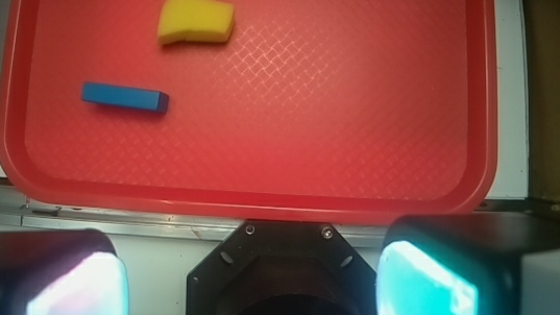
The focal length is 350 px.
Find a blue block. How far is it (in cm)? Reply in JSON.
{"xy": [94, 93], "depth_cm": 26.6}
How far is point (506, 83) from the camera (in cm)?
28.9
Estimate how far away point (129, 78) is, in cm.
29.4
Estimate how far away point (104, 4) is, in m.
0.299
